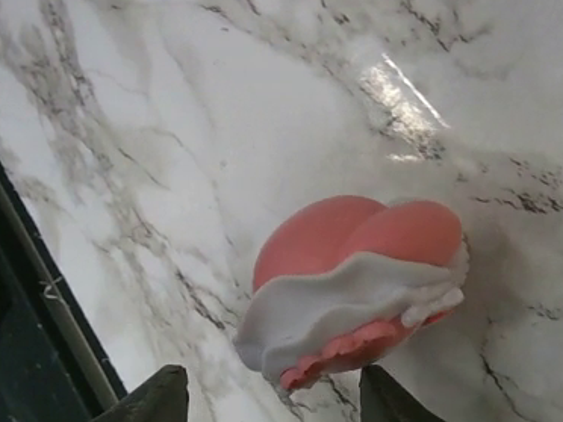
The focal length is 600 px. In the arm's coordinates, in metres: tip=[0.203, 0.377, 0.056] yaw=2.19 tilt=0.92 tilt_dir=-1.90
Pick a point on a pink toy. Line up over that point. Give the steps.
Pink toy: at (357, 271)
Where the gripper would land: (360, 346)
Gap right in the image ≈ 0.033 m
Gap up in the image ≈ 0.031 m
Image right, in the arm's axes = (cos(yaw), sin(yaw)) = (cos(2.19), sin(2.19)) = (-0.580, 0.814)
Image up, in the arm's axes = (-sin(yaw), cos(yaw)) = (-0.814, -0.580)
Move = gap right × image right + gap up × image up = 0.033 × (-0.580, 0.814) + 0.031 × (-0.814, -0.580) = (-0.044, 0.009) m
Target = tip + move = (0.203, 0.377) + (-0.044, 0.009) = (0.159, 0.386) m
Distance to move = √((-0.044)² + 0.009²) = 0.045 m
Lined up already (within 0.02 m)? 0.045 ≥ 0.02, so no
